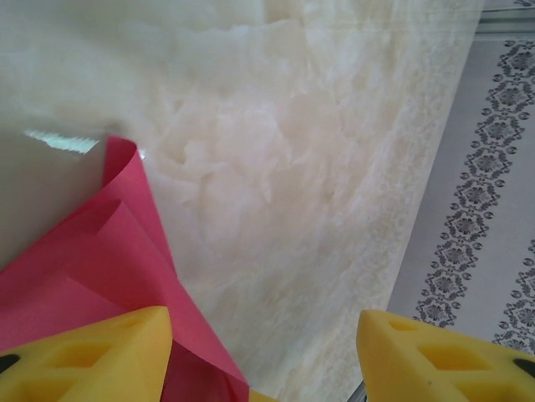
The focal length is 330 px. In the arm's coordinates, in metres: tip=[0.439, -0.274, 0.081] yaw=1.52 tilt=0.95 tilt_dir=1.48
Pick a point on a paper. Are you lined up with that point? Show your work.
Paper: pixel (104, 259)
Spot straight below the gripper: (158, 262)
Offset right in the image ~ -0.017 m
Offset up in the image ~ 0.011 m
Image right, in the arm's axes = (cos(yaw), sin(yaw)) = (cos(1.52), sin(1.52)) = (0.051, 0.999)
Image up, in the arm's axes = (-sin(yaw), cos(yaw)) = (-0.999, 0.051)
Move = offset right * image right + offset up * image up = -0.017 * (0.051, 0.999) + 0.011 * (-0.999, 0.051) = (-0.012, -0.016) m
Goal = tip + move = (0.439, -0.274) + (-0.012, -0.016) = (0.427, -0.290) m
Length of the move = sqrt((-0.012)**2 + (-0.016)**2) = 0.02000 m
Lined up (within 0.02 m)? 0.02000 >= 0.02, so no
